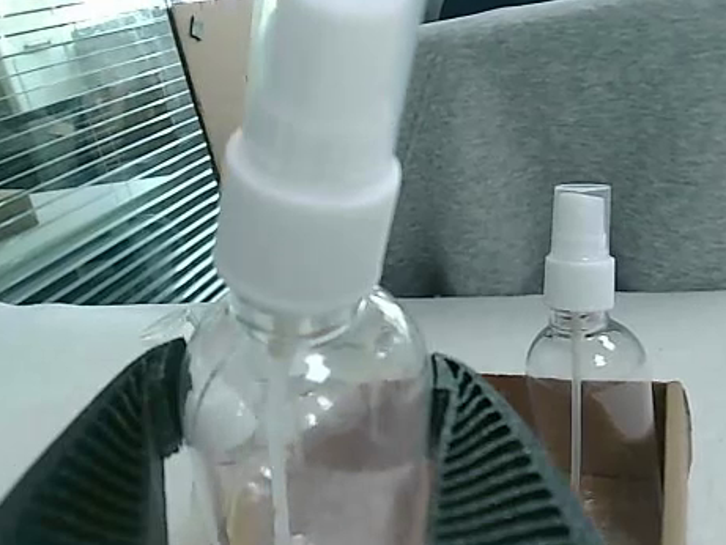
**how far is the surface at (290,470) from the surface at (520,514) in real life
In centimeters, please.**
4.1

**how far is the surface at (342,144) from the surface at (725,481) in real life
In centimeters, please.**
30.7

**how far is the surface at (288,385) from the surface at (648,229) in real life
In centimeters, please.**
42.2

